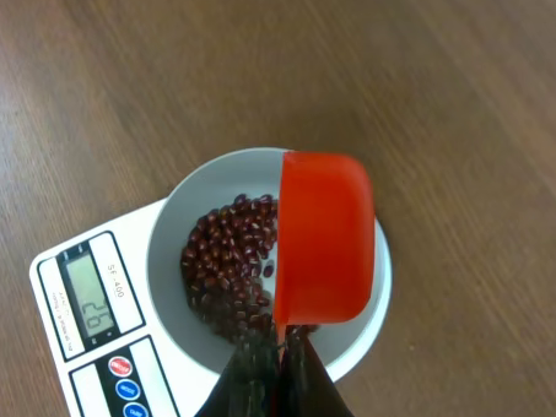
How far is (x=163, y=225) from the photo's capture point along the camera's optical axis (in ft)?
0.678

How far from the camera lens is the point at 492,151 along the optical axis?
320 millimetres

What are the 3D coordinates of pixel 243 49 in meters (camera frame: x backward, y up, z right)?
(-0.336, 0.135, -0.029)

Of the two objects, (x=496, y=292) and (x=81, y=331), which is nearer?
(x=81, y=331)

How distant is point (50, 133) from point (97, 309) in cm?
14.7

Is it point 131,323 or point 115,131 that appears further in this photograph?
point 115,131

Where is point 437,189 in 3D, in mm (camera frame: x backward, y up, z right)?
(-308, 15, 124)

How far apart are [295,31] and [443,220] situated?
202 mm

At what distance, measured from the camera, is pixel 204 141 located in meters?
0.310

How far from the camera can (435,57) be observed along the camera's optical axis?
0.344 m

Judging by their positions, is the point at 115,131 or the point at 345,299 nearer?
the point at 345,299

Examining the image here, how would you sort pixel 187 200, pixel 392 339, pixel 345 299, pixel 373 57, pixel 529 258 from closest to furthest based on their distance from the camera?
pixel 345 299, pixel 187 200, pixel 392 339, pixel 529 258, pixel 373 57

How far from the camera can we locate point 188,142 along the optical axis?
309 millimetres

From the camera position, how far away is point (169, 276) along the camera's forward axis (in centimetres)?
21.0

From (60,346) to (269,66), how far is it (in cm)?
25.6

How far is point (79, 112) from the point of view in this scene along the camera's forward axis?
0.313 metres

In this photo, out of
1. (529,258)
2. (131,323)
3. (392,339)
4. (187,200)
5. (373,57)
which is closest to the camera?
(187,200)

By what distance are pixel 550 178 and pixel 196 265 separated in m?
0.286

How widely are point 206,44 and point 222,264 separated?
203mm

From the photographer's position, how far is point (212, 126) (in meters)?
0.315

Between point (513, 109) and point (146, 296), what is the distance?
1.066 feet

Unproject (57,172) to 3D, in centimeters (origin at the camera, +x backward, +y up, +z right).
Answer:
(-29.8, 2.7, -16.6)

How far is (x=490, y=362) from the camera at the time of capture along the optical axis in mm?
273
